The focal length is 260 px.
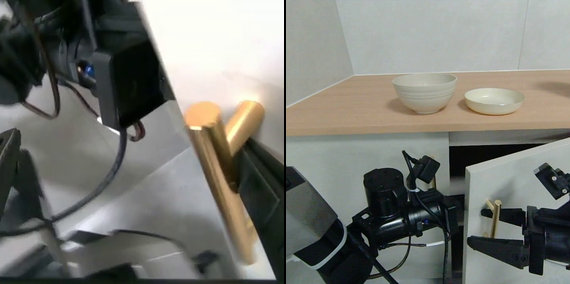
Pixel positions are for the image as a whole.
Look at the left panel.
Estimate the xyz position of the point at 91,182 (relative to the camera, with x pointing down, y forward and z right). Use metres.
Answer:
(0.126, 0.788, -0.154)

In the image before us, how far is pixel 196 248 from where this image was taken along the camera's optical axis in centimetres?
73.7

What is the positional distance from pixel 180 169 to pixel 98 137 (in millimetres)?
322

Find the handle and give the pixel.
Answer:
(221,173)

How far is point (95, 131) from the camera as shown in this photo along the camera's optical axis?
0.68 m

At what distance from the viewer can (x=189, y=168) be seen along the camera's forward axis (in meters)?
0.88

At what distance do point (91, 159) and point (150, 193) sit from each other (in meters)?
0.26

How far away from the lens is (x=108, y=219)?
900mm

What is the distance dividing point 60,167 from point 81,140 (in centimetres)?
10.5

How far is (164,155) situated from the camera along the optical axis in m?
0.83

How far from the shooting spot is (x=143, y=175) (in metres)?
0.86

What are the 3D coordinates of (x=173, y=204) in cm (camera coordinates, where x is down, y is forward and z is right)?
(19.6, 83.3, 9.7)

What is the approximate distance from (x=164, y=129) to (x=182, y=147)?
0.12m

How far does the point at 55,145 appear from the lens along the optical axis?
658mm

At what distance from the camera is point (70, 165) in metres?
0.72
